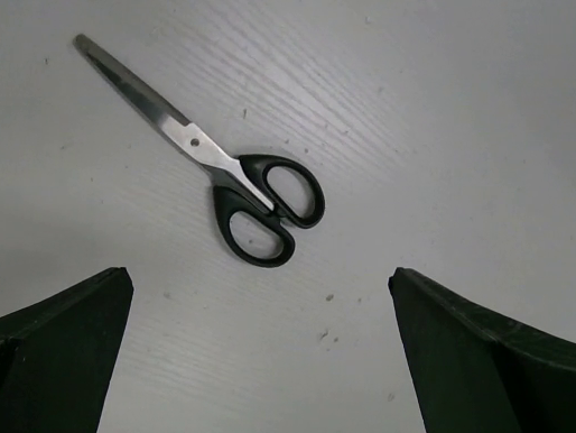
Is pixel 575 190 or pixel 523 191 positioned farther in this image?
pixel 575 190

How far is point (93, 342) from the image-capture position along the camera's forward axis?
118 mm

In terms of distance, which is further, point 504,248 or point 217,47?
point 504,248

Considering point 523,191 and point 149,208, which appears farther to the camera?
point 523,191

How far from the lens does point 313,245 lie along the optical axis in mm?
277

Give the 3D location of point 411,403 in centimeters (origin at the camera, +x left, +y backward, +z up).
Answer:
(-9.8, -34.5, -14.8)

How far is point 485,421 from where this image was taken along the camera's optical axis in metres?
0.086

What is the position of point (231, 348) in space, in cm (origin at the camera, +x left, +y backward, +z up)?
(3.5, -26.8, -8.1)

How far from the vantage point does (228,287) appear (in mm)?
259

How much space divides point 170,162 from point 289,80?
3.18 inches

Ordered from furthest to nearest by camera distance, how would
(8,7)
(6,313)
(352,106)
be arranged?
(352,106)
(6,313)
(8,7)

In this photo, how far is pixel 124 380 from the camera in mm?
244

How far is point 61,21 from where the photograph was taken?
0.197 metres

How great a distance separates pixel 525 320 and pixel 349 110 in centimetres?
25.6

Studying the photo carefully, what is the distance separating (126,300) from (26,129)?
0.362ft

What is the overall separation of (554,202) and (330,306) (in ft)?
0.712

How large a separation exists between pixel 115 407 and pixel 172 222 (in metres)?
0.112

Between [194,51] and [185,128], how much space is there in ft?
0.129

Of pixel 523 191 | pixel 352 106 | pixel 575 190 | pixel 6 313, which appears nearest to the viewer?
pixel 6 313

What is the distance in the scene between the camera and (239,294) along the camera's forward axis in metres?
0.262

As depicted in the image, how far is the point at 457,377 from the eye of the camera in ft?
0.324

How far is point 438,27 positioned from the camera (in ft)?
0.927

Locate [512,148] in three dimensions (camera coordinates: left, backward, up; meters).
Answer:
(-0.168, -0.332, 0.051)
